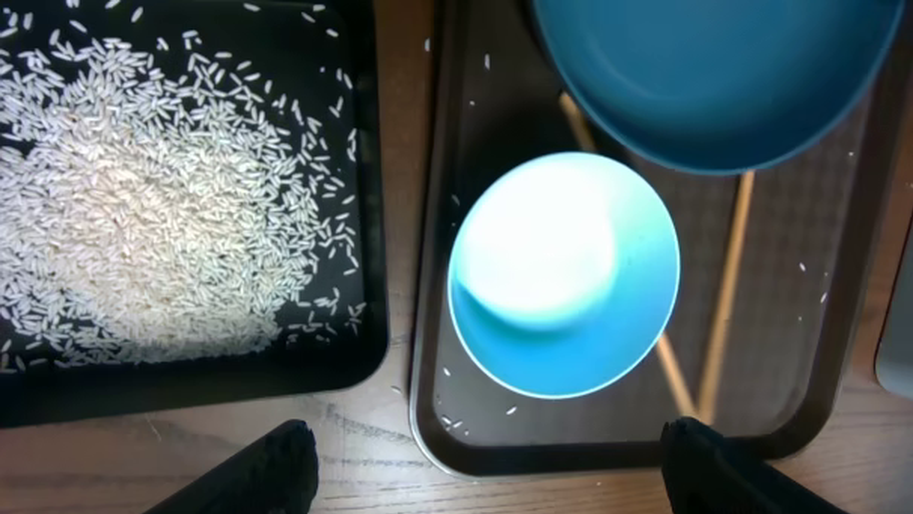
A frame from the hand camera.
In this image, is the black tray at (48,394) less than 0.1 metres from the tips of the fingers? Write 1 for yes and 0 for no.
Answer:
0
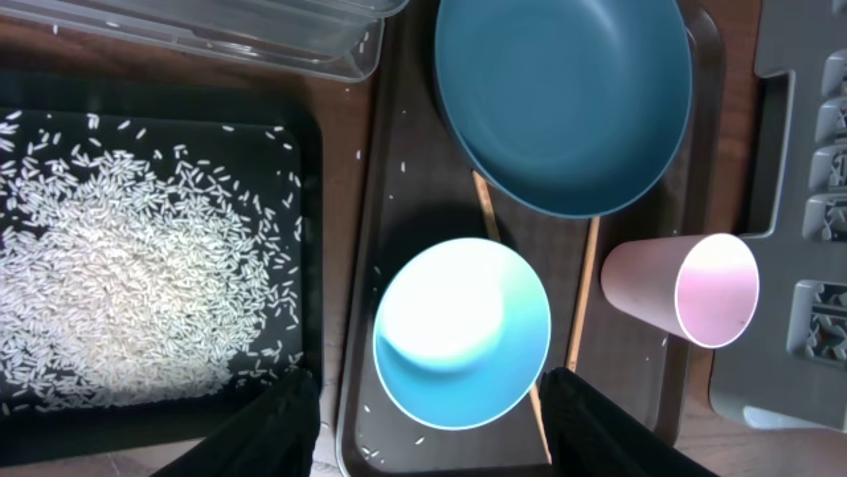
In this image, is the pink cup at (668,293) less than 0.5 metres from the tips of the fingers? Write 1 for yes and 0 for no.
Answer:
1
